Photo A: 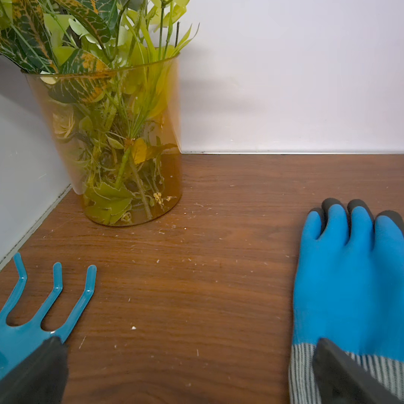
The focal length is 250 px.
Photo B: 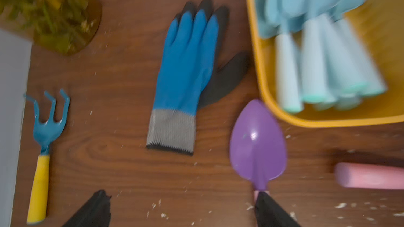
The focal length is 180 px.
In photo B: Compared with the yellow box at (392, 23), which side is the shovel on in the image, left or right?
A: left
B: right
A
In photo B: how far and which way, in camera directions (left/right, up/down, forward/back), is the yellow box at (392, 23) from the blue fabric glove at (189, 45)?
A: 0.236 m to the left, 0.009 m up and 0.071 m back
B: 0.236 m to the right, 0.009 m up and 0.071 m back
B
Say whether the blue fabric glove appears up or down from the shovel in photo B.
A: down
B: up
B
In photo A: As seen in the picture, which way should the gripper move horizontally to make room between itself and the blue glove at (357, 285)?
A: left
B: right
A
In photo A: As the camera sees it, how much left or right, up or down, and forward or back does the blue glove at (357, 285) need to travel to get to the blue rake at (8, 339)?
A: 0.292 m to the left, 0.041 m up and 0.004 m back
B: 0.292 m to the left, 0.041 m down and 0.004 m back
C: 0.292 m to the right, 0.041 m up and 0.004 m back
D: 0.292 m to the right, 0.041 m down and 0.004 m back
B
